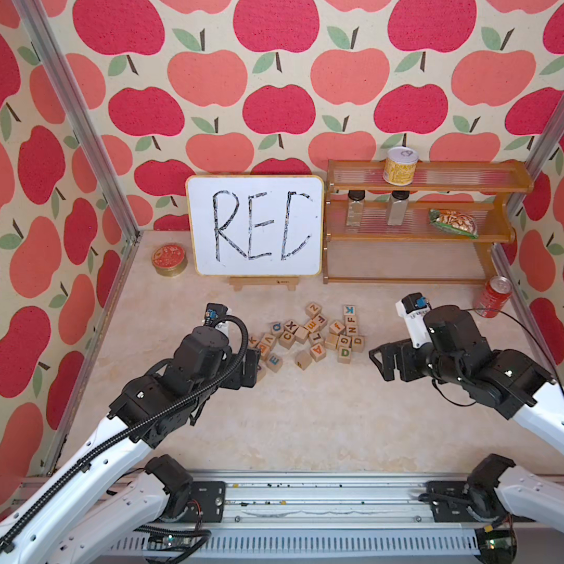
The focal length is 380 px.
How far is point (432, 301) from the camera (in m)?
1.07
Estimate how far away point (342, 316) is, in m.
1.01
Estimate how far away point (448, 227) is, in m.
0.97
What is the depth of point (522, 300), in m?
1.12
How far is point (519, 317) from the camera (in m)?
1.05
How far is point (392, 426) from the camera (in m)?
0.85
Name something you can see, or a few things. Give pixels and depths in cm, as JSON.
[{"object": "plain wooden block", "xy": [304, 358], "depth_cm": 94.4}, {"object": "yellow white-lidded can", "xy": [397, 172], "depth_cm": 90.3}, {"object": "yellow framed whiteboard", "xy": [244, 225], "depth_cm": 99.3}, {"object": "wooden two-tier shelf", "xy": [448, 225], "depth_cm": 97.2}, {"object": "green snack packet", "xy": [463, 223], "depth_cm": 96.1}]
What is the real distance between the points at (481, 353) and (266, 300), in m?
0.61
